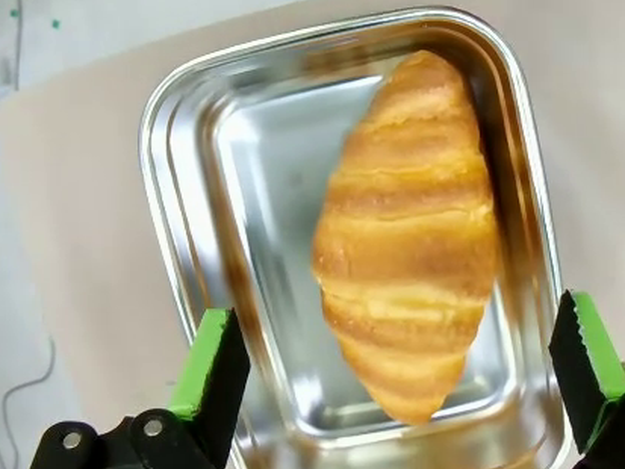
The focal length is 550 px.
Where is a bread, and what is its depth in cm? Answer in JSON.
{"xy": [409, 239], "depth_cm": 18.2}
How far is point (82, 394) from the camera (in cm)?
24.5
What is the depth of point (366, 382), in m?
0.203
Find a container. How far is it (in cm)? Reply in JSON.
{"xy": [173, 153], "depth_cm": 18.6}
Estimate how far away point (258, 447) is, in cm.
20.6
